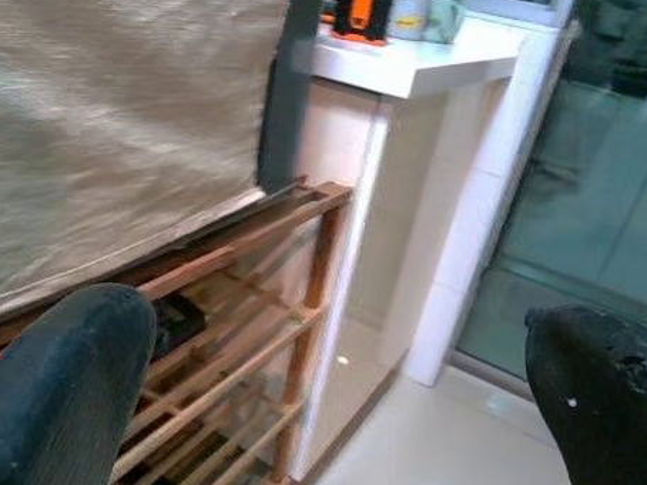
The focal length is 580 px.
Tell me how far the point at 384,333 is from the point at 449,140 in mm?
348

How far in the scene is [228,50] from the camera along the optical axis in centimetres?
44.4

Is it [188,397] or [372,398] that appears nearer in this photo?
[188,397]

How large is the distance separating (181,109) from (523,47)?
31.81 inches

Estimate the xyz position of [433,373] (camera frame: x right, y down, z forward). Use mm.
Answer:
(240, 287, 1266)

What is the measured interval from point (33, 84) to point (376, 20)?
57.0cm

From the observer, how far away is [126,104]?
37.6 cm

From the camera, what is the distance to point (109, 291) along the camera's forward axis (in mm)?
88

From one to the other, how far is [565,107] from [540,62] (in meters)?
0.151

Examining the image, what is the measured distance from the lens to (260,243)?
0.577 metres

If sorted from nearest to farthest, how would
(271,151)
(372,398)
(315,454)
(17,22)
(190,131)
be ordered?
(17,22), (190,131), (271,151), (315,454), (372,398)

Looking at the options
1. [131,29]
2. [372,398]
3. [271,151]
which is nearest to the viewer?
[131,29]

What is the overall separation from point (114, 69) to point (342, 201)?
408 mm

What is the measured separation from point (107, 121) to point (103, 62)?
1.48 inches

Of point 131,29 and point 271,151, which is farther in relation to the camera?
point 271,151

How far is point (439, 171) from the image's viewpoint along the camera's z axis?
95.0cm

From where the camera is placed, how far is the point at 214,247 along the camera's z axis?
0.527 meters

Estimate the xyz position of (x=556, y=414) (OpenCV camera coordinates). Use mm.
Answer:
(37, 27, 92)

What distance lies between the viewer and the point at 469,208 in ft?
3.719

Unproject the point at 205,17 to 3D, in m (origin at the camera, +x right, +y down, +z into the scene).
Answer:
(-0.084, -0.159, 0.410)

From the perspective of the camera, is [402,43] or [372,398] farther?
[372,398]

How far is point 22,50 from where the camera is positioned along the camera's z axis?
303 mm

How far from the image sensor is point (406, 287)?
3.400ft
